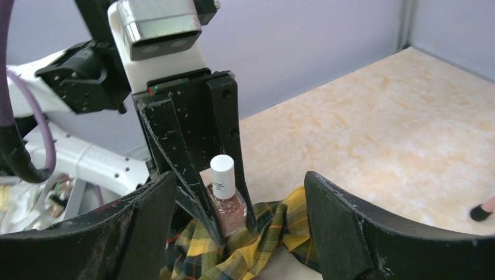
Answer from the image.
How far from the camera would you say the white cap is?
[1] 28.3 cm
[2] 16.8 cm
[3] 47.8 cm
[2]
How far from the camera would you say the plaid sleeve is?
[1] 80.2 cm
[2] 37.2 cm
[2]
How far from the camera would you say the bottle is?
[1] 35.6 cm
[2] 18.4 cm
[3] 4.9 cm
[4] 9.5 cm
[2]
What's the actual width across the white cap?
1.4 cm
